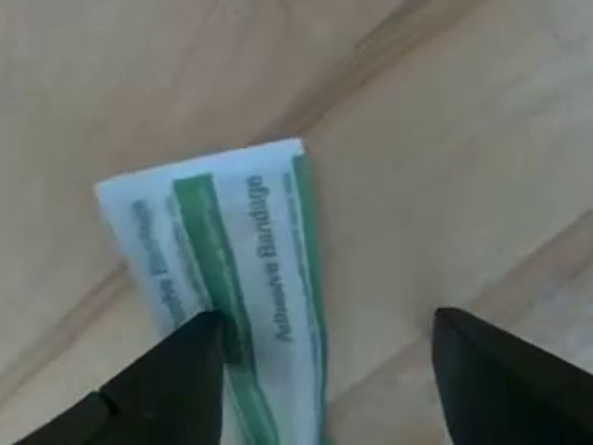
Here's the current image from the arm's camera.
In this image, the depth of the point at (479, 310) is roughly 0.110 m.
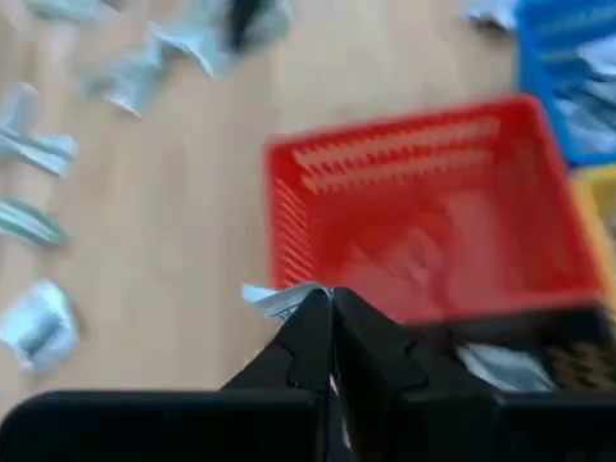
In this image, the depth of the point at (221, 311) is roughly 0.273 m.
